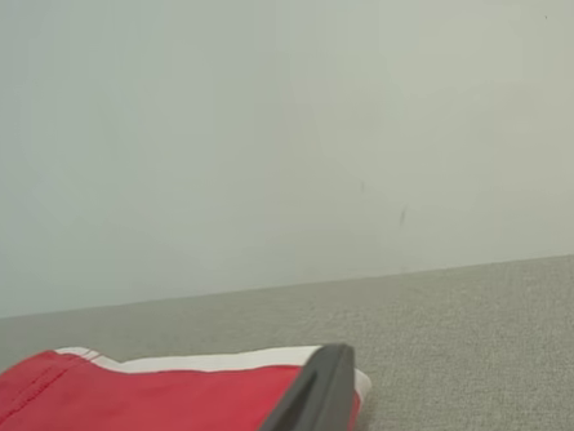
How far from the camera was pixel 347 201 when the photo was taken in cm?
65.7

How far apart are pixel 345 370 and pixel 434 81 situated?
0.527m

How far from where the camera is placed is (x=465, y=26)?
57.3 centimetres

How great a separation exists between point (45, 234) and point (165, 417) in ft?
1.774

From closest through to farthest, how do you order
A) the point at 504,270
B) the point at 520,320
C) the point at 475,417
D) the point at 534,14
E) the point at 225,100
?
the point at 475,417, the point at 520,320, the point at 504,270, the point at 534,14, the point at 225,100

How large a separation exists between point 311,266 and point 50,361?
38.6 cm

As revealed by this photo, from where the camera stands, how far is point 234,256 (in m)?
0.716

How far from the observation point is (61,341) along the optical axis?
1.668 feet

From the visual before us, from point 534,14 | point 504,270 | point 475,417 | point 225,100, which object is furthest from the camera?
point 225,100

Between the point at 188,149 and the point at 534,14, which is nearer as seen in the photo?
the point at 534,14

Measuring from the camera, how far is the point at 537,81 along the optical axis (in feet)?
1.842

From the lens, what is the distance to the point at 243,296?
0.518 meters

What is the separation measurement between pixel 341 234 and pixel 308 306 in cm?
21.9

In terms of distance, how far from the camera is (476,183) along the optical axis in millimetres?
606

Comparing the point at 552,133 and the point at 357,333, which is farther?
the point at 552,133

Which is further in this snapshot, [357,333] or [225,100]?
[225,100]

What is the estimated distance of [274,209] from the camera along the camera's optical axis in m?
0.686

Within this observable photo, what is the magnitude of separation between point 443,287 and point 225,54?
330 mm

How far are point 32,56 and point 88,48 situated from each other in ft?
0.188

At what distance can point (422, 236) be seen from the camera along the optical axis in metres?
0.639

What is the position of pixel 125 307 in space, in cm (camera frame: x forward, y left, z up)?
(55.2, 12.2, -7.5)

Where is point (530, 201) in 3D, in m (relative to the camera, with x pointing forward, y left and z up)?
(0.590, -0.227, 0.020)

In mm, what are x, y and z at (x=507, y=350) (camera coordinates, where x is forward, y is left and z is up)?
(321, -113, -69)
